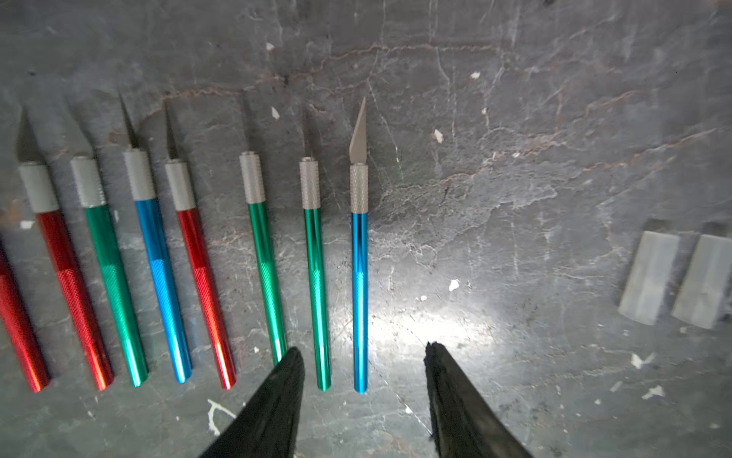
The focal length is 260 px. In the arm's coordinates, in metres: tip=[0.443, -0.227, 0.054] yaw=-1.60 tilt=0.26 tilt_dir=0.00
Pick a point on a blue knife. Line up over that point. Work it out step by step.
Blue knife: at (360, 277)
Where the gripper would land: (366, 311)
Gap right in the image ≈ -0.003 m
Gap up in the image ≈ 0.018 m
Image right, in the arm's axes = (cos(yaw), sin(yaw)) = (cos(-1.60), sin(-1.60)) = (-0.029, -1.000)
Image up, in the arm's axes = (-sin(yaw), cos(yaw)) = (1.000, -0.029)
Move = gap right * image right + gap up * image up = -0.003 * (-0.029, -1.000) + 0.018 * (1.000, -0.029) = (0.018, 0.002) m
Target = tip + move = (0.443, -0.227) + (0.018, 0.002) = (0.461, -0.225) m
Length of the move = sqrt(0.018^2 + 0.002^2) = 0.018 m
Lined up before the move (within 0.02 m)? 0.018 < 0.02, so yes
